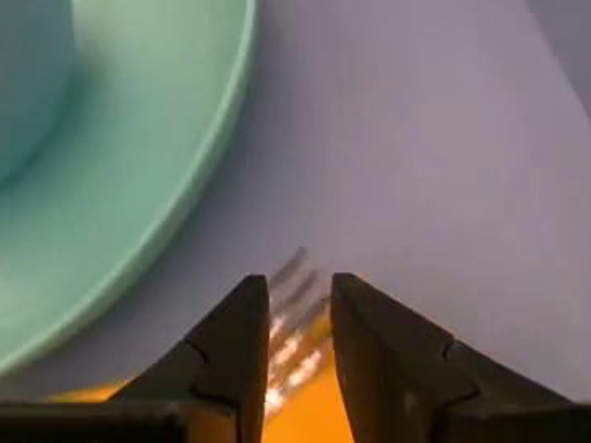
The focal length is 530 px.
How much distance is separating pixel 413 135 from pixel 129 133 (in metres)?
0.101

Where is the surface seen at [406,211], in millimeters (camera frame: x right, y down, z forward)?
(31, -3, 154)

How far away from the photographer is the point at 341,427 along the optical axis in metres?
0.134

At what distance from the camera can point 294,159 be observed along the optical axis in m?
0.171

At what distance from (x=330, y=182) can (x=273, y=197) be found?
1.9cm

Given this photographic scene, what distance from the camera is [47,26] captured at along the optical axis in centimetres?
16.3

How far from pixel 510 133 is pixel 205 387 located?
0.124m

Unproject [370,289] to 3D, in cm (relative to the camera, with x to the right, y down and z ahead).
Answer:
(1.3, 1.2, 9.7)

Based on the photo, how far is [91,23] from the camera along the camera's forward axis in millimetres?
213

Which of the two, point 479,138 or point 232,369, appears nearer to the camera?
point 232,369

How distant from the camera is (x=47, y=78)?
0.558 ft

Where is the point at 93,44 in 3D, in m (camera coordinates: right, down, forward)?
(-0.085, -0.075, 0.209)

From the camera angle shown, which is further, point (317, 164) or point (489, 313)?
point (317, 164)

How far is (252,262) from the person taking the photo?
0.534 ft

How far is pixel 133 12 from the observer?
20.7 centimetres

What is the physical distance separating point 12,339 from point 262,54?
133 mm

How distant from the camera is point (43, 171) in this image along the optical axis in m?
0.195

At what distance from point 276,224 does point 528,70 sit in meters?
0.087

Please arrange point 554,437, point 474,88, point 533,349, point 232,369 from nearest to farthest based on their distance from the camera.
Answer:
point 554,437 < point 232,369 < point 533,349 < point 474,88

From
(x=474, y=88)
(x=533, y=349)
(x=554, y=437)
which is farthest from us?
(x=474, y=88)

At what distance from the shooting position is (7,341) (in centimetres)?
16.8

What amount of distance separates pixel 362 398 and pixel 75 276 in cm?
12.4

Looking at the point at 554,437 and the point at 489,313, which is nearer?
the point at 554,437
